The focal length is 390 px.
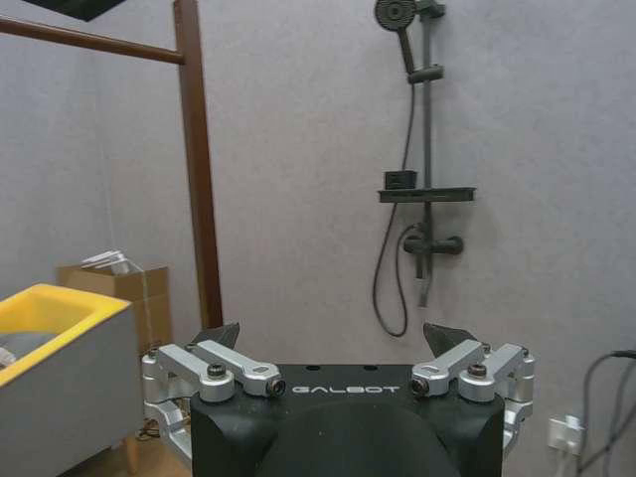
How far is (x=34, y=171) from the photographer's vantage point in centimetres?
194.5

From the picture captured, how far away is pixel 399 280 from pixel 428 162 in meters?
0.417

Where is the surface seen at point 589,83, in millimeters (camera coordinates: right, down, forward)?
(716, -408, 1006)

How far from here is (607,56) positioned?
3.213 feet

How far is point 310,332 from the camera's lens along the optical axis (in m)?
1.628

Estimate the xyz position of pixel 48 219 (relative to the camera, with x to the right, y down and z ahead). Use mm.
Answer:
(-1373, -112, 1996)

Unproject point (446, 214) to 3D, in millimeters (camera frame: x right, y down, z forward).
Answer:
(427, -86, 1256)

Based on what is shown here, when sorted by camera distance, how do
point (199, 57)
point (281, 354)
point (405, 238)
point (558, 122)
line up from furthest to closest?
1. point (281, 354)
2. point (405, 238)
3. point (558, 122)
4. point (199, 57)

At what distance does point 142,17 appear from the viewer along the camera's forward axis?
2003 millimetres

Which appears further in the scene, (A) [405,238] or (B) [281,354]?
(B) [281,354]

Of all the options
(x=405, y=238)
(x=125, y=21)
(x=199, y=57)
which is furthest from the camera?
(x=125, y=21)

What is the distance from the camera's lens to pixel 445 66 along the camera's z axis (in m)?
1.202

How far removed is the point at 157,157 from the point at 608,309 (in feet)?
6.671

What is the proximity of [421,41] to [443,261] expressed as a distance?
2.317 feet

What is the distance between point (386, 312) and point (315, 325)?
32.9cm

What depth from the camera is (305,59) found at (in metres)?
1.481

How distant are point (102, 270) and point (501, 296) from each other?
6.543 feet

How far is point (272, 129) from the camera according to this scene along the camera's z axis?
1611 mm

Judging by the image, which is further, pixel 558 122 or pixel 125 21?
pixel 125 21

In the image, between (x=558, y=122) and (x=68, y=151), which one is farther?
(x=68, y=151)

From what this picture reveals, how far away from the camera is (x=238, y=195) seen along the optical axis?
1.765 meters

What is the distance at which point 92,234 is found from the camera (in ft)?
6.951

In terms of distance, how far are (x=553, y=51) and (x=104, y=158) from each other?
82.52 inches
